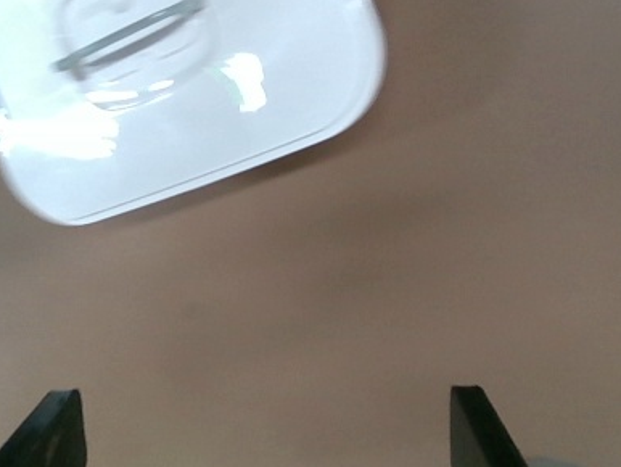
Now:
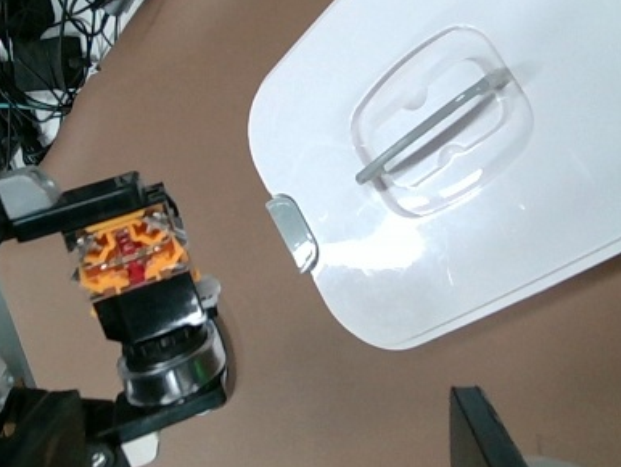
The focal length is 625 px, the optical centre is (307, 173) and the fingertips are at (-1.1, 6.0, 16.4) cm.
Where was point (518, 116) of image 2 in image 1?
[206, 40]
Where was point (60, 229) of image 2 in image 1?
out of view
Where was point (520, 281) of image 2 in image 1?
[186, 175]
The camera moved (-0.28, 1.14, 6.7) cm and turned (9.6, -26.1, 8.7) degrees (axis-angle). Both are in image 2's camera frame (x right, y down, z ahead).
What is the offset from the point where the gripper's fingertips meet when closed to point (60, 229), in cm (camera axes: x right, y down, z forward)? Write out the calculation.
In image 1: out of view, so can't triangulate
Depth by eye ≈ 18.2 cm
Right of the camera = (x - centre x) · depth / focal length = (60 - 307) · 18.2 / 625 = -7.2 cm
Down from the camera = (y - centre y) · depth / focal length = (229 - 173) · 18.2 / 625 = 1.6 cm
From the fingertips = (right, down, depth) - fingertips = (-7.2, 1.6, 18.2) - (-1.1, 6.0, 16.4) = (-6.1, -4.4, 1.8) cm
Is that point where the fingertips would close? no
